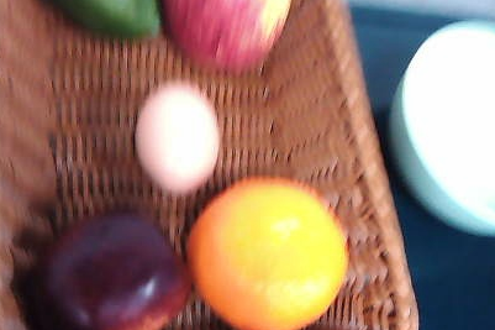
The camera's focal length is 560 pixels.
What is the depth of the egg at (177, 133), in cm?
29.5
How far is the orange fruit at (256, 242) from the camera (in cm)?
26.4
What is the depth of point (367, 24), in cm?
40.9
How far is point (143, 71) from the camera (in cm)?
33.2
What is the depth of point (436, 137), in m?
0.384
